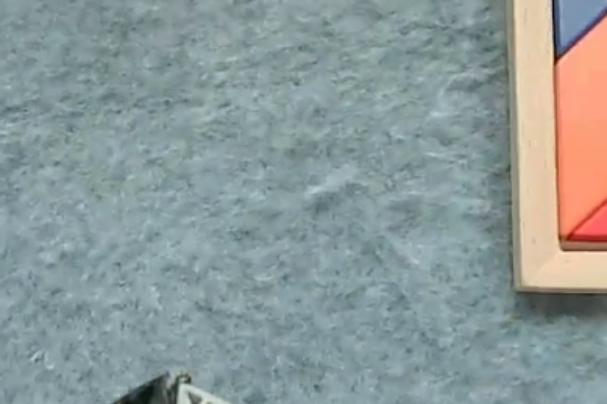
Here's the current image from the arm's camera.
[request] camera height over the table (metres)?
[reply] 0.200 meters
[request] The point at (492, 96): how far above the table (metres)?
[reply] 0.000 meters
